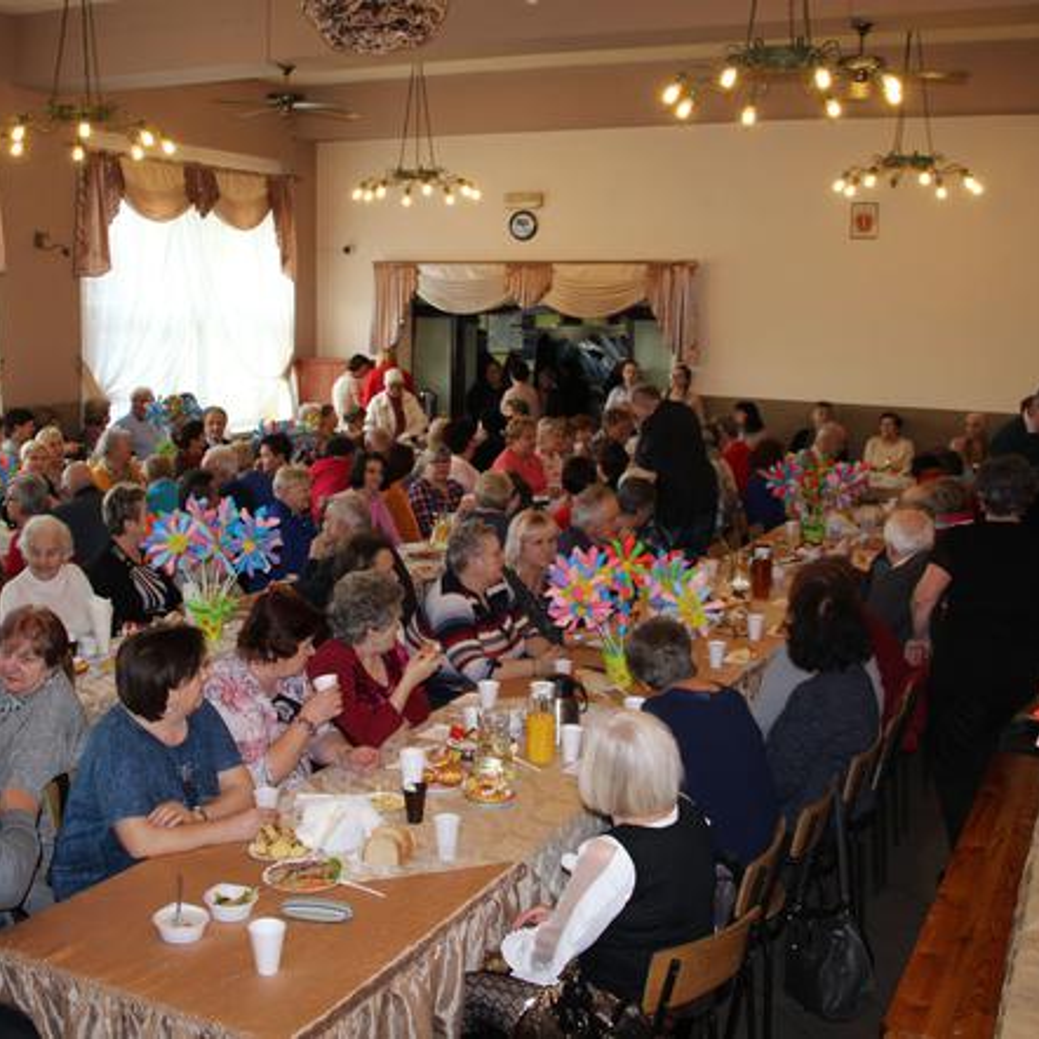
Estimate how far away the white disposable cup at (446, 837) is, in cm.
310.2
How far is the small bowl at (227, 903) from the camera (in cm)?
277.5
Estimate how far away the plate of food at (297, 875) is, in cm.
297.9
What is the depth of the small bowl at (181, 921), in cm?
268.8
